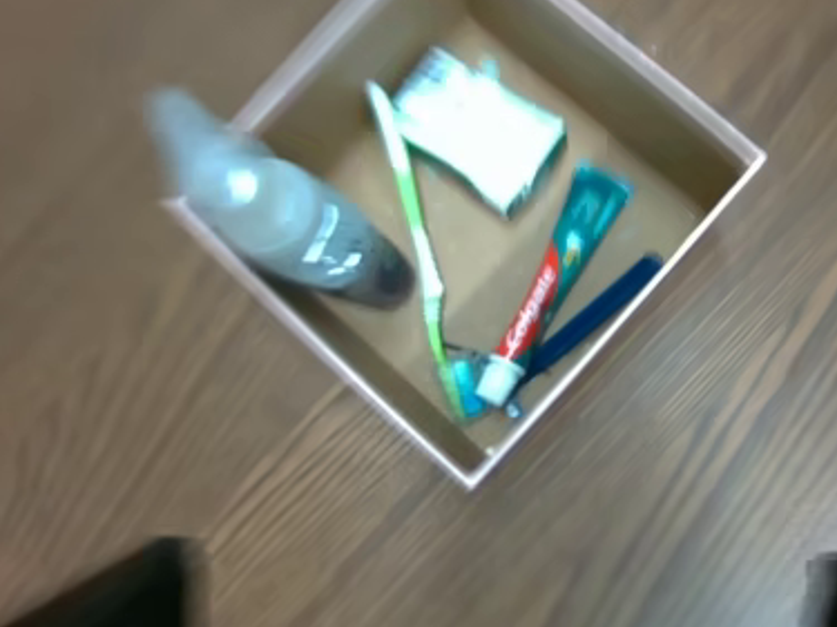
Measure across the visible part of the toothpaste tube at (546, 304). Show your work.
Actual span ≈ 14.0 cm
Opposite edges: (501, 404), (606, 175)
Span in the image = √((606 - 501)² + (404 - 175)²) = 252 px
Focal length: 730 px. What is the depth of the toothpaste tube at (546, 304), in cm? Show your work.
Distance = focal length · actual span / span in the image = 730 · 14.0 / 252 = 40.6 cm
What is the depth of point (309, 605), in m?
0.402
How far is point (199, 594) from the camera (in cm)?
40.7
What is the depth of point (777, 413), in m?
0.393
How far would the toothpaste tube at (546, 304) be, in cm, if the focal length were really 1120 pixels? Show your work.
Distance = focal length · actual span / span in the image = 1120 · 14.0 / 252 = 62.2 cm
